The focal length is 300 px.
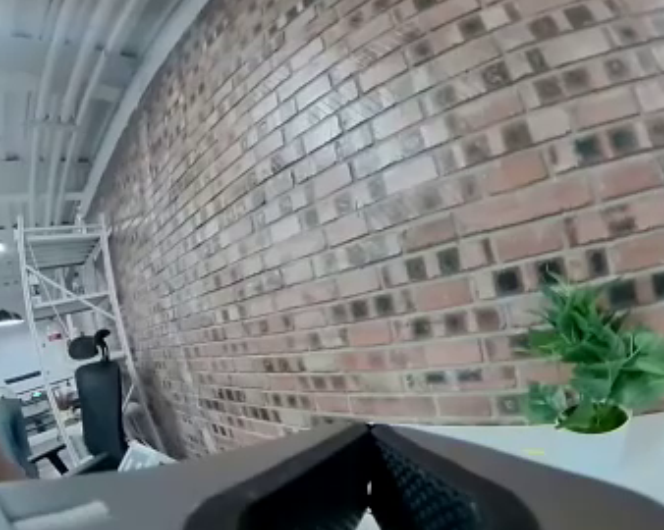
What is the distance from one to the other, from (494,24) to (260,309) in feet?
2.931

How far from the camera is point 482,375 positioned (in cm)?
49.4

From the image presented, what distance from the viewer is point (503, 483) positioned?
0.058 meters

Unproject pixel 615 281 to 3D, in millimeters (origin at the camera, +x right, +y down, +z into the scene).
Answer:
(444, 20, 344)

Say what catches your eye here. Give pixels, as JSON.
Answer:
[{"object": "office chair", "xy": [101, 379]}]

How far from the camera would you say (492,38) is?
0.422 metres

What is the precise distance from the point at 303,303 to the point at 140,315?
1.358m

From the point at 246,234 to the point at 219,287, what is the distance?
0.248m

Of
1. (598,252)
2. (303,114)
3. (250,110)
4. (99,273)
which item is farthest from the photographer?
(99,273)

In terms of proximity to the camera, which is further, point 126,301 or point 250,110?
point 126,301

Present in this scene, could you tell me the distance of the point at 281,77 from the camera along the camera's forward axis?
29.30 inches

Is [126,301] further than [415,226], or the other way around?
[126,301]

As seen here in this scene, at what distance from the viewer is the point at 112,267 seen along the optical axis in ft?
6.255

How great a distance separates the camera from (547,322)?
0.418 meters

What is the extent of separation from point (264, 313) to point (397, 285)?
0.443 m

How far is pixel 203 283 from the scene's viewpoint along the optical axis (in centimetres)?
107.5

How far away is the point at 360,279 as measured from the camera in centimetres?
64.7

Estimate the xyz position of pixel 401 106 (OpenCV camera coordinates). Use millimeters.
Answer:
(132, -319, 548)
